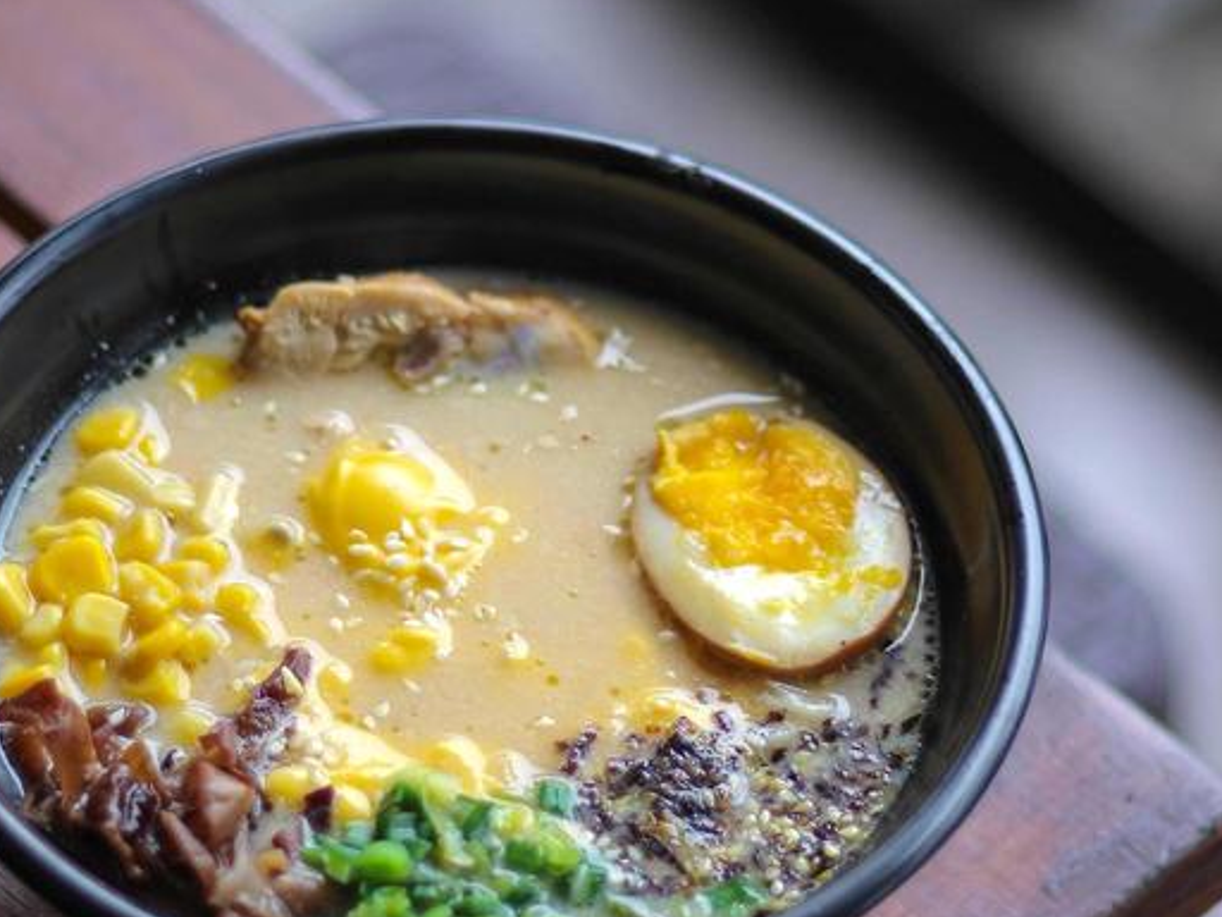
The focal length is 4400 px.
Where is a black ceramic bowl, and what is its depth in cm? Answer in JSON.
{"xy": [495, 228], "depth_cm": 72.1}
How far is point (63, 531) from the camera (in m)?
0.679
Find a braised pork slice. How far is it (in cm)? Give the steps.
Location: (409, 330)
Edges: (242, 325), (595, 335)
Apparent span = √((595 - 242)² + (335 - 325)²) = 353 px
True span ≈ 5.7 cm
Distance from the camera = focal length · true span / apparent span = 4400 · 5.7 / 353 = 71.0 cm
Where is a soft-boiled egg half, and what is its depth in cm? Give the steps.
Location: (772, 538)
Edges: (655, 454), (891, 619)
Apparent span = √((891 - 655)² + (619 - 454)²) = 288 px
True span ≈ 4.5 cm
Distance from the camera = focal length · true span / apparent span = 4400 · 4.5 / 288 = 68.8 cm
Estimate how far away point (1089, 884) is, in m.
0.688
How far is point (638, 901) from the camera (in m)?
0.641
